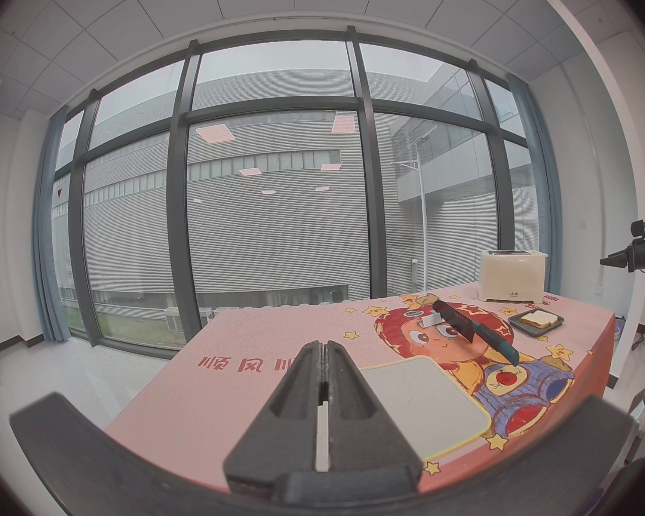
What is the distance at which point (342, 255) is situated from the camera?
56.25 inches

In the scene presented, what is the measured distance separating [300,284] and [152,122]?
6.083ft

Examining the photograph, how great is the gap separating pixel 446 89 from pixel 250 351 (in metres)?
2.483

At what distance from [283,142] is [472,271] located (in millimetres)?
1939

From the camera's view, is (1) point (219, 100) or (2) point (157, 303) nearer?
(1) point (219, 100)

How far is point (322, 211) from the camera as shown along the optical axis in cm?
137.8

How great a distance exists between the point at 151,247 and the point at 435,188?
2327 mm

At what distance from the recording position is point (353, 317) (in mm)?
582

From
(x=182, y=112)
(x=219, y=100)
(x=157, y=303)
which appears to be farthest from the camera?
(x=157, y=303)

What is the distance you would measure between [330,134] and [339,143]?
0.100 m

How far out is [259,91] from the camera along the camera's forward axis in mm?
1185

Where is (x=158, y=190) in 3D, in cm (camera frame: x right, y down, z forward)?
(-127.8, -51.4, 118.3)

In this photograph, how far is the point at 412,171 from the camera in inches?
53.52

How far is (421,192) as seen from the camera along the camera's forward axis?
1384mm

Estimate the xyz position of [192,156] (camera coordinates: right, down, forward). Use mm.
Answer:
(-1000, -771, 1208)

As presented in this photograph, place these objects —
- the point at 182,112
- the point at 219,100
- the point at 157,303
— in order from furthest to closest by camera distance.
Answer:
the point at 157,303 > the point at 219,100 > the point at 182,112

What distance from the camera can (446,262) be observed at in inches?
58.26

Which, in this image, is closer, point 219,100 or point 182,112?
point 182,112

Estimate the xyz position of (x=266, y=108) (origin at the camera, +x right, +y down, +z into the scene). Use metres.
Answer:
(-0.402, -1.087, 1.166)

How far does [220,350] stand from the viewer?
0.412 m

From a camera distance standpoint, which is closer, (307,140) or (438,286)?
(307,140)

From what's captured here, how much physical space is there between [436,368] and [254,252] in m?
1.282

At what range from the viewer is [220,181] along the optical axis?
4.151 feet
